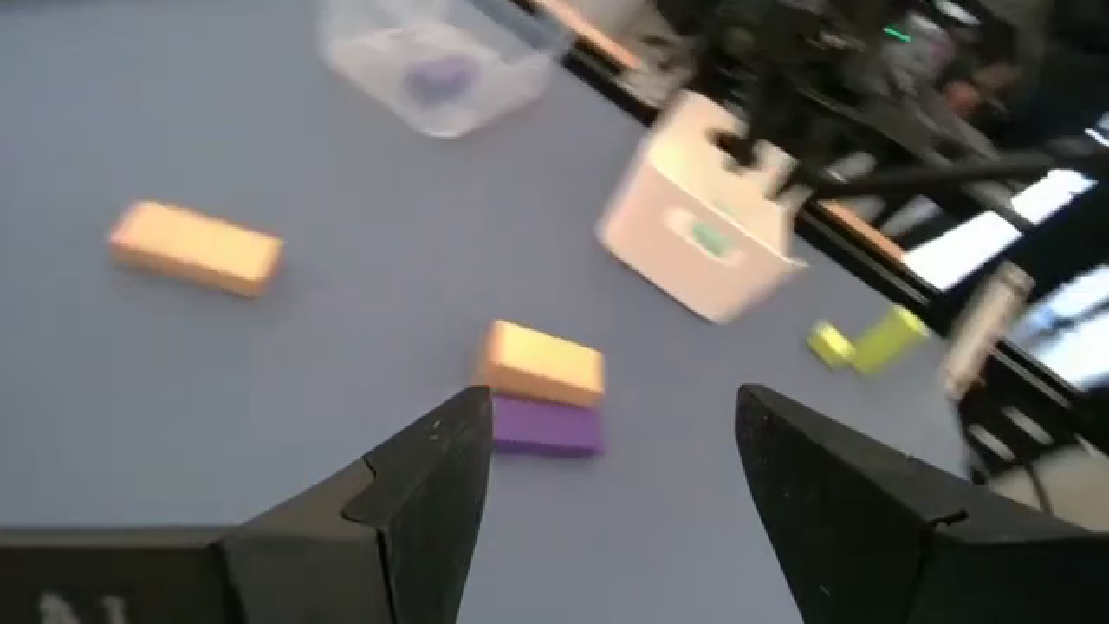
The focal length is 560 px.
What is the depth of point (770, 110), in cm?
44.0
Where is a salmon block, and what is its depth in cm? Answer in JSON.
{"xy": [544, 363], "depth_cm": 28.9}
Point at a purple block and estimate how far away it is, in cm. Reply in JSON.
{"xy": [546, 425], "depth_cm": 28.2}
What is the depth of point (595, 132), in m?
0.54
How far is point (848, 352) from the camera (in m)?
0.47
